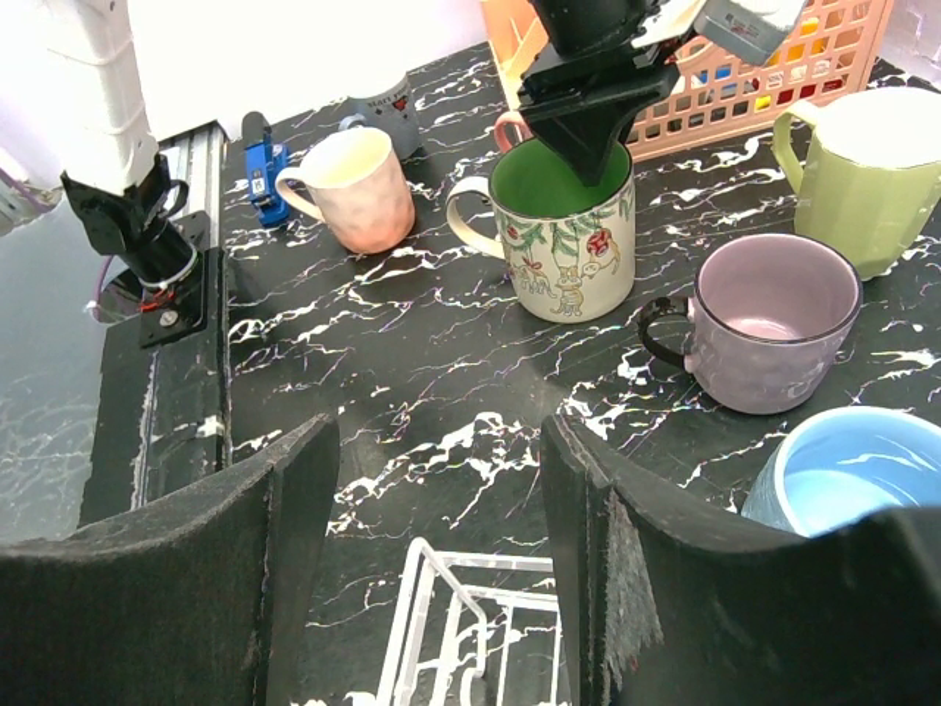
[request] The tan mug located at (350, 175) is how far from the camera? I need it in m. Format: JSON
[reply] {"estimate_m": 0.552}
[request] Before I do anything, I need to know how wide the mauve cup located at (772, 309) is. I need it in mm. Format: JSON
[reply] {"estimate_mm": 92}
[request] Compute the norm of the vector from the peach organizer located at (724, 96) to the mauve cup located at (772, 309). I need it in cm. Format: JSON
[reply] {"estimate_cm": 24.7}
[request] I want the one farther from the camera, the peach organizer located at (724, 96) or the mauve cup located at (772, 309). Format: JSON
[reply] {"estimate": "peach organizer"}
